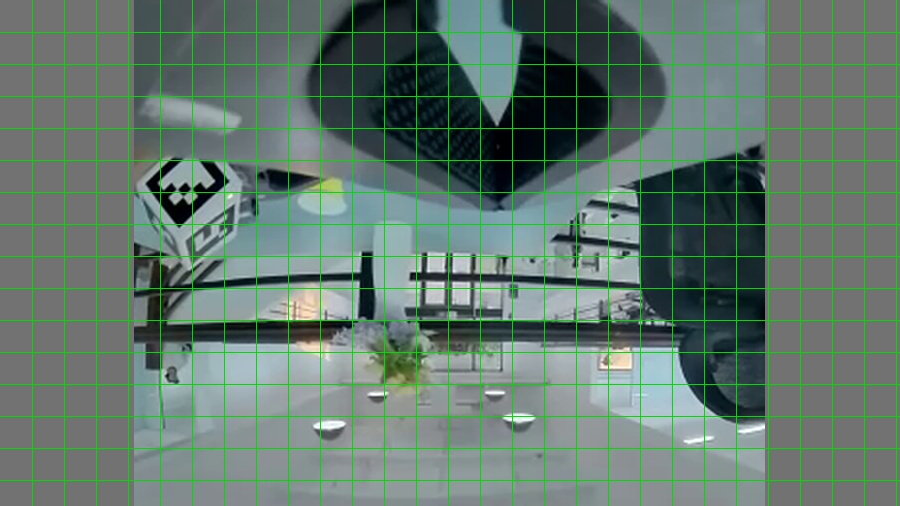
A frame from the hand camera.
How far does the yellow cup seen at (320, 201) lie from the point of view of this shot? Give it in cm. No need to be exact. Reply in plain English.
The z-distance from the camera to the yellow cup seen at (320, 201) is 48 centimetres.

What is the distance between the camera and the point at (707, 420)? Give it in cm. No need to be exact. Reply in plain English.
From the look of it, the point at (707, 420) is 335 centimetres from the camera.

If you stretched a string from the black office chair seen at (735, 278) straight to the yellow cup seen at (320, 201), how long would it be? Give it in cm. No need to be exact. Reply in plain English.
The real-world distance between the black office chair seen at (735, 278) and the yellow cup seen at (320, 201) is approximately 69 centimetres.

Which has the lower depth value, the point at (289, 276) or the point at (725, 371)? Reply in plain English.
Between the point at (289, 276) and the point at (725, 371), the one that comes first in depth is the point at (725, 371).

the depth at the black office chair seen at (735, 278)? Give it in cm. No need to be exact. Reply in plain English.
The picture puts the black office chair seen at (735, 278) at a depth of 35 centimetres.

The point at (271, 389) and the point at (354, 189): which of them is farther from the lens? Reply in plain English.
Of the point at (271, 389) and the point at (354, 189), the one with the larger depth is the point at (271, 389).

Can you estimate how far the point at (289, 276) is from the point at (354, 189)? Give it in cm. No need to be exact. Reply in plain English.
Between the point at (354, 189) and the point at (289, 276), the distance is 80 centimetres.

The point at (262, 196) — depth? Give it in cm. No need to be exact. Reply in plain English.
From the look of it, the point at (262, 196) is 31 centimetres from the camera.

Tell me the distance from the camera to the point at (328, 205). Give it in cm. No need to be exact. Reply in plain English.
From the lens, the point at (328, 205) is about 49 centimetres away.

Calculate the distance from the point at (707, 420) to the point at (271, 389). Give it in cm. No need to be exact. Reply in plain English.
The real-world distance between the point at (707, 420) and the point at (271, 389) is approximately 773 centimetres.

